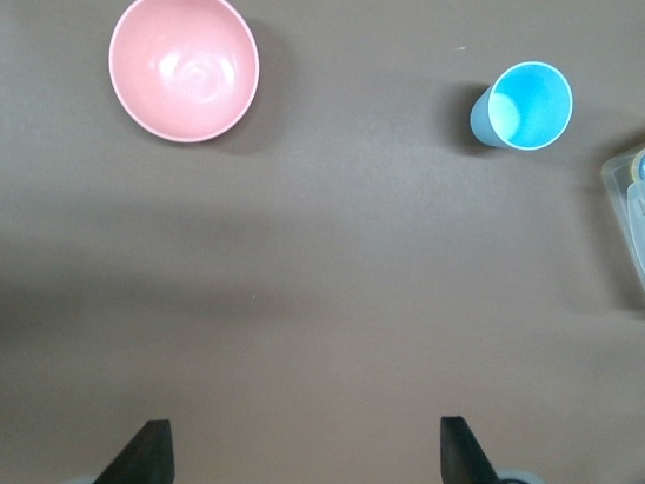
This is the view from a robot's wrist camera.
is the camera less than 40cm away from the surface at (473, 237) no
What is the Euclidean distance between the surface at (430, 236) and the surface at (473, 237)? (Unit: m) approx. 0.048m
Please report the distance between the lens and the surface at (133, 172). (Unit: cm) approx. 48.2cm
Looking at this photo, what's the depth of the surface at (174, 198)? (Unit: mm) approx. 486mm
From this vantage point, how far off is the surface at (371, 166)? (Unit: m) approx. 0.483m
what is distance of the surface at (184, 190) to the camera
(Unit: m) approx. 0.485m
